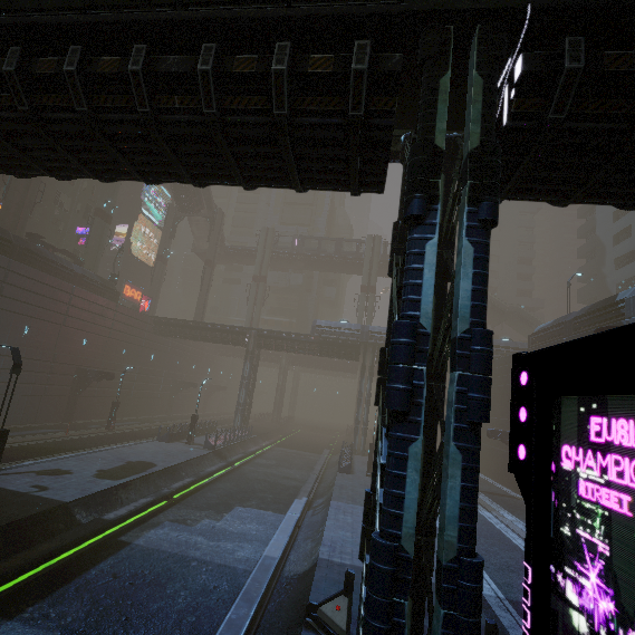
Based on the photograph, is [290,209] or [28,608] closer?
[28,608]

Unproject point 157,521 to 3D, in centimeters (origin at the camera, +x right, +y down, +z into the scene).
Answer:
(-724, 925, 1565)

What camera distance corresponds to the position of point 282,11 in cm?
613

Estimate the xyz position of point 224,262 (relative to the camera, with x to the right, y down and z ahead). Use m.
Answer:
(-16.51, -9.67, 62.87)

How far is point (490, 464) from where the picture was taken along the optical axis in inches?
1429

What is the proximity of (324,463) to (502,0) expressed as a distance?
3203cm

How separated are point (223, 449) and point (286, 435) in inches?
781

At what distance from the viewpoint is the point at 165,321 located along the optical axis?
140ft

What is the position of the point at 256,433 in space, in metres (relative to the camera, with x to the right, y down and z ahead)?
(-7.58, 14.23, 43.13)

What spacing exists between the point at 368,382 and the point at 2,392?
32054mm

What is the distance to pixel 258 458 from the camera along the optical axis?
111 feet

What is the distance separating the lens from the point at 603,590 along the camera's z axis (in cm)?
211

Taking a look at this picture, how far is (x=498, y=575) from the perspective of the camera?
43.4 feet

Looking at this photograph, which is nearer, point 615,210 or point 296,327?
point 615,210

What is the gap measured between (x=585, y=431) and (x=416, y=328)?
9.61ft

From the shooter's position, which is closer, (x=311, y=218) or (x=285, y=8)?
(x=285, y=8)

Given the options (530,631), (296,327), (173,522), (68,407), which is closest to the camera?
(530,631)

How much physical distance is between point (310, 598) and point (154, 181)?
12.0m

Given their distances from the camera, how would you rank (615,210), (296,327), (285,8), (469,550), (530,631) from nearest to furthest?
(530,631) < (469,550) < (285,8) < (615,210) < (296,327)

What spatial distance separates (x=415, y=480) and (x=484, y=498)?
26.3 m

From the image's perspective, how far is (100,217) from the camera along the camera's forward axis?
127 ft

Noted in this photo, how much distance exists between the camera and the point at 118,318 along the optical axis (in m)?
36.8

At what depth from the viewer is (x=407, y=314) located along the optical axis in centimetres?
539
